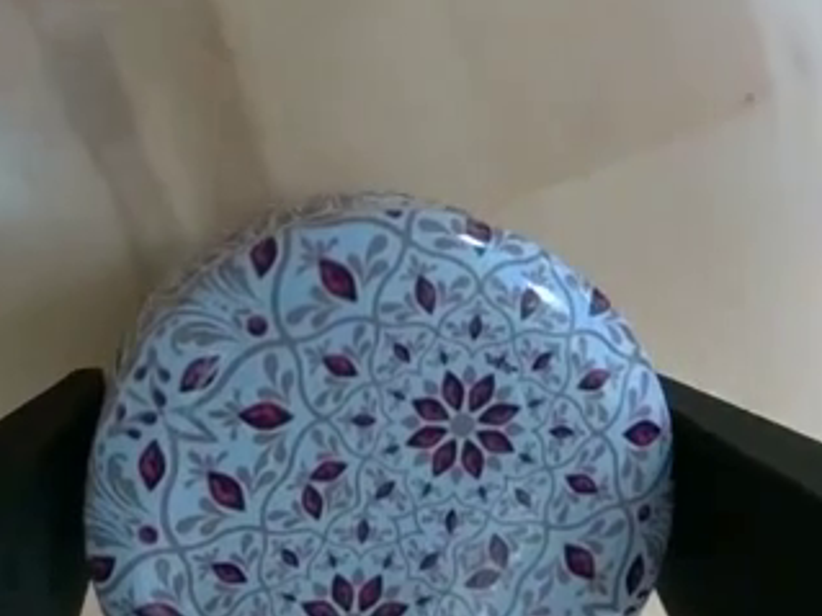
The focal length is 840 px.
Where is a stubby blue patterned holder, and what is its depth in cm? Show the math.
Position in the image: (377, 465)
Edges: (88, 467), (671, 467)
Size in the image = 671 − 88 = 583 px
True size ≈ 5.9 cm
Depth = focal length × true size ÷ size in the image = 840 × 5.9 ÷ 583 = 8.5 cm
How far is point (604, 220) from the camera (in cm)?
12.0
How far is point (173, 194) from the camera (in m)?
0.113
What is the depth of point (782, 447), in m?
0.080
